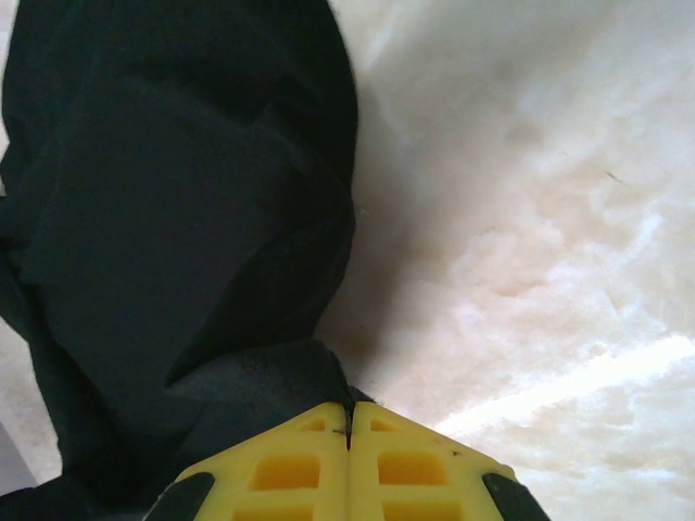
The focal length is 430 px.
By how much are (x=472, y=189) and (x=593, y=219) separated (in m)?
0.05

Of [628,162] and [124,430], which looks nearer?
[628,162]

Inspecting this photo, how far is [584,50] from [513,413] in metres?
0.15

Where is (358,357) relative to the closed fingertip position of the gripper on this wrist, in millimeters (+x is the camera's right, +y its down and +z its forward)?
(6, 17, 150)

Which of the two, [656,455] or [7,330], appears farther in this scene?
[7,330]

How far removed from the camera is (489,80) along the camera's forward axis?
165mm

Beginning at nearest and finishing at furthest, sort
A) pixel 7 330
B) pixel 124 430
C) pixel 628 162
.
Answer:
pixel 628 162, pixel 124 430, pixel 7 330

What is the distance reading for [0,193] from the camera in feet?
1.34

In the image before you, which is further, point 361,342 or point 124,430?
point 124,430

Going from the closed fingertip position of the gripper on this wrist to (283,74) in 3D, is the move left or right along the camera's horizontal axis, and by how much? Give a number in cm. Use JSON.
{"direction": "left", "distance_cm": 3.2}

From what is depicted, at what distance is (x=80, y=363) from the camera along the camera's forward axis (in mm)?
436

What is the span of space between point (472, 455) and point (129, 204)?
30.8 centimetres

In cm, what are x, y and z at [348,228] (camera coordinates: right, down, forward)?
(0.0, -1.9, 21.6)

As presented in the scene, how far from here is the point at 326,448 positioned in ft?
0.23

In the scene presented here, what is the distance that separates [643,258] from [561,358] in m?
0.05

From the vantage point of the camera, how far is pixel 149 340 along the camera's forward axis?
0.36 metres

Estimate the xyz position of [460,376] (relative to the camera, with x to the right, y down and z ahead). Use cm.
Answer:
(5.6, 5.5, 21.1)

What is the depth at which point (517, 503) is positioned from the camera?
5.6 centimetres

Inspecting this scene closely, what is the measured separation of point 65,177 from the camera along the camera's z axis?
1.100ft

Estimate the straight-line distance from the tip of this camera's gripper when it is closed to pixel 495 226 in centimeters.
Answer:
11.9

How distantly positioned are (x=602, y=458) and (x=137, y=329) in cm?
34.2

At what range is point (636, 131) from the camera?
145 mm

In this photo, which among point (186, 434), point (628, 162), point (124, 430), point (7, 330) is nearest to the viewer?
point (628, 162)

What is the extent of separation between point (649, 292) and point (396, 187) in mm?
109

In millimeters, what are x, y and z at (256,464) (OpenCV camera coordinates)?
(-15, 32, 69)

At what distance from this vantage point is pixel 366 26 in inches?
7.22

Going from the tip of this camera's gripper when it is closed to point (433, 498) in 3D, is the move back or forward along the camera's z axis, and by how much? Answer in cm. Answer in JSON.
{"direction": "back", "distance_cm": 3.4}
